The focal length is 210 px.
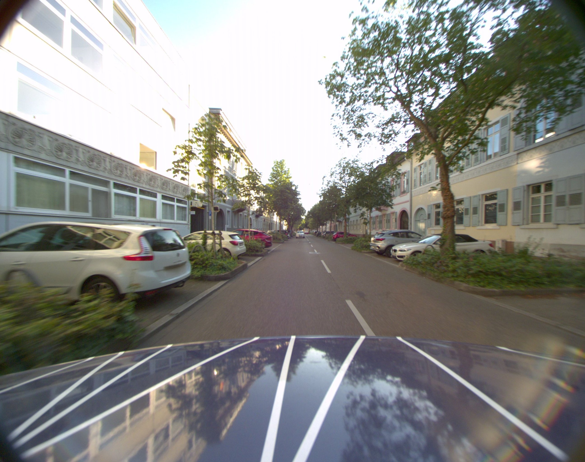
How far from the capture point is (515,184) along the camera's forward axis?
35.0ft

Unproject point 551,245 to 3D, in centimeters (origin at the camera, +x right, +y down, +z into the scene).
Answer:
(1139, 55, 908)

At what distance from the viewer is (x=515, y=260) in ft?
23.8

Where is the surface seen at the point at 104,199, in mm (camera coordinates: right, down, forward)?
(-8799, -1582, 9542)

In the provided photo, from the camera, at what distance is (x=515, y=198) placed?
10.6 meters

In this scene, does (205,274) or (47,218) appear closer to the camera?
(205,274)

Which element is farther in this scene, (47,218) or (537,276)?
(47,218)

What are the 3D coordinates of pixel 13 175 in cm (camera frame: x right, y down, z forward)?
(-892, -183, 655)

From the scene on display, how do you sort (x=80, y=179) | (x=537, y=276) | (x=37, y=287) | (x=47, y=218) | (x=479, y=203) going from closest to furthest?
(x=37, y=287) < (x=537, y=276) < (x=47, y=218) < (x=80, y=179) < (x=479, y=203)

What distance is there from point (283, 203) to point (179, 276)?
23.8 meters

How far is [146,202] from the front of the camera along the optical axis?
485 inches

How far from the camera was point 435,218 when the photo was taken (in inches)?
686

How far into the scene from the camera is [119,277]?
11.6 feet

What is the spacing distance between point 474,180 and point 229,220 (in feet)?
77.1

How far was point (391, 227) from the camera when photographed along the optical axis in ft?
84.2

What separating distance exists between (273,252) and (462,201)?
14.1 metres

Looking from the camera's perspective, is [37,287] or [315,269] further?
[315,269]

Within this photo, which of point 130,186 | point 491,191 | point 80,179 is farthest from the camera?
point 491,191

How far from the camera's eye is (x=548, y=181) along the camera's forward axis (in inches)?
362

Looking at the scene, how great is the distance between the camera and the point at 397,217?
2385 cm

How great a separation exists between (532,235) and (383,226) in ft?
60.7

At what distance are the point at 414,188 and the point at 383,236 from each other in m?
11.4

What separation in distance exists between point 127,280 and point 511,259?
39.7 ft
